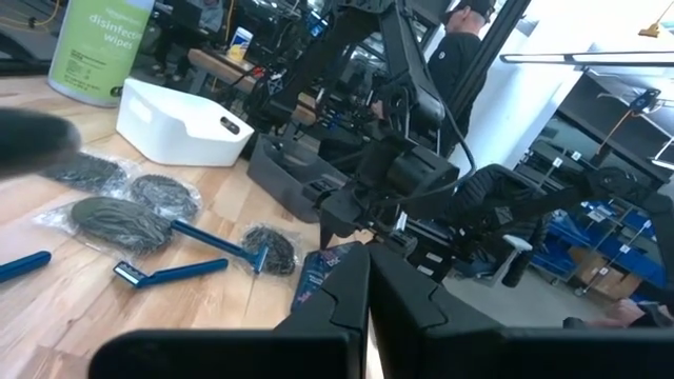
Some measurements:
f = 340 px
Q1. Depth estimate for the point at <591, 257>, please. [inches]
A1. Roughly 156.8 in from the viewpoint.

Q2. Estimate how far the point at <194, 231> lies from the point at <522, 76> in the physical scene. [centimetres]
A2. About 395.5 cm apart.

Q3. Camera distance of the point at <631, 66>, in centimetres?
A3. Maybe 264.8 cm.

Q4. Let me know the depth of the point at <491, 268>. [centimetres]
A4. Roughly 201.7 cm.

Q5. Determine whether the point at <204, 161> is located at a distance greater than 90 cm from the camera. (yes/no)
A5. no

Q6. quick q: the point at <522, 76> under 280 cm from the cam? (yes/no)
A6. no

